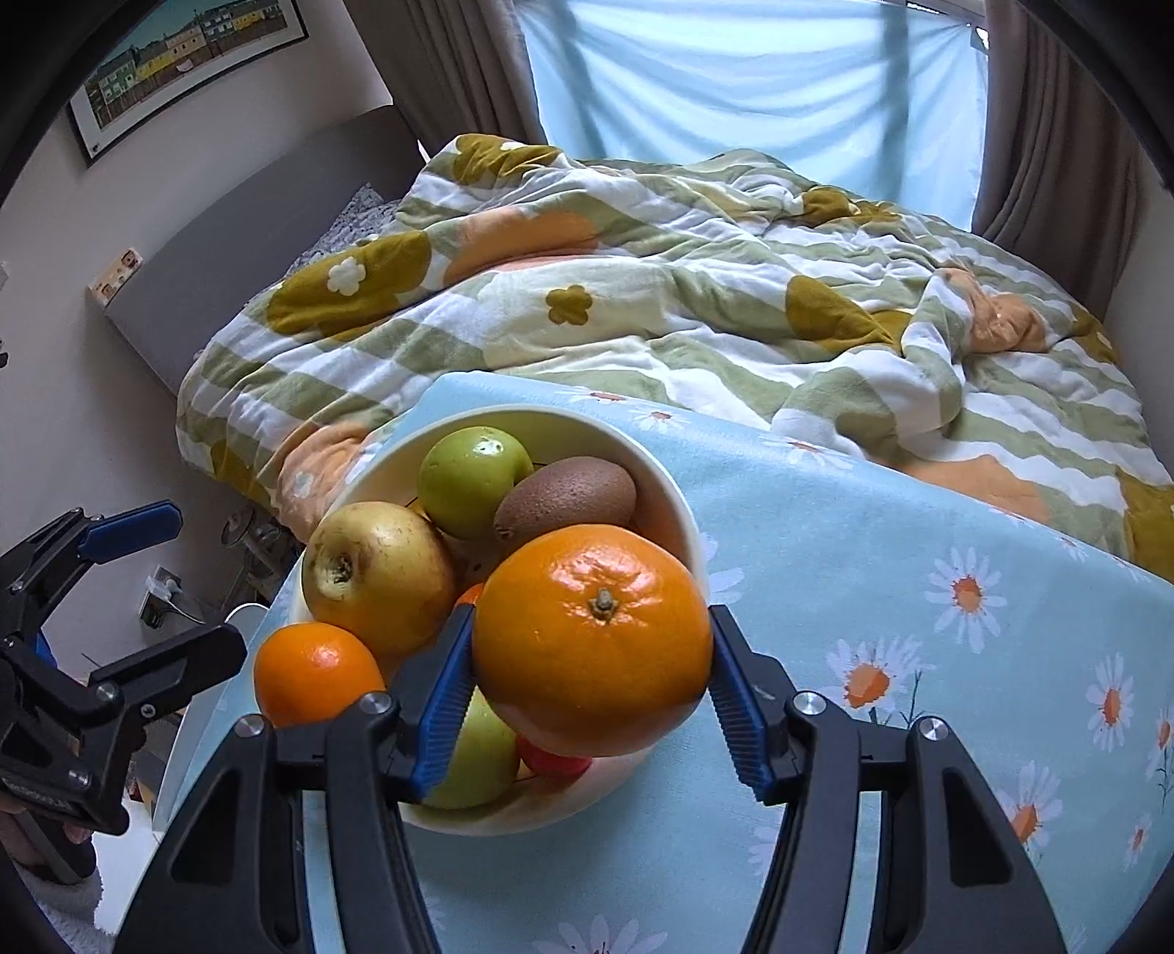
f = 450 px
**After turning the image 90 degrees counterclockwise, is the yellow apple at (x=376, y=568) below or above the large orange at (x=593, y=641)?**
below

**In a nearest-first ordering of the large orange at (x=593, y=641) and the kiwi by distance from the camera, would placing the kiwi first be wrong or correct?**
wrong

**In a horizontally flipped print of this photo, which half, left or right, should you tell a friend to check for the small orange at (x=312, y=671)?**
right

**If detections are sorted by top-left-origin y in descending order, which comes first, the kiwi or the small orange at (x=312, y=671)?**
the small orange

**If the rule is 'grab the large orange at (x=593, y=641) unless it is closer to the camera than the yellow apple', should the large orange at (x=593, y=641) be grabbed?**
no

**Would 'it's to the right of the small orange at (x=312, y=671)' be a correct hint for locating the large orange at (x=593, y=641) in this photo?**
yes

